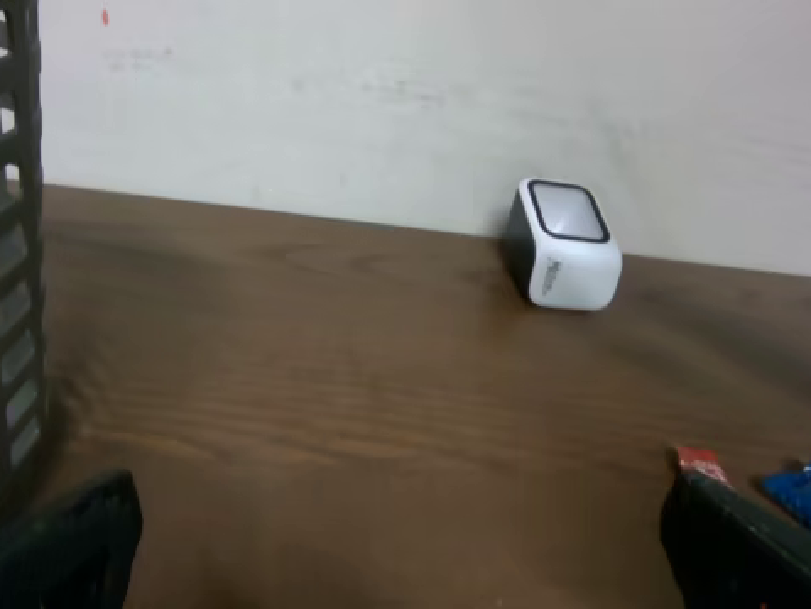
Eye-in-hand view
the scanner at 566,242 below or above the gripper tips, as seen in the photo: above
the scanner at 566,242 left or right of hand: right
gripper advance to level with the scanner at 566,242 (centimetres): 40.4
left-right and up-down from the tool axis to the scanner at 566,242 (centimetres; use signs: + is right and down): 15.3, 9.6
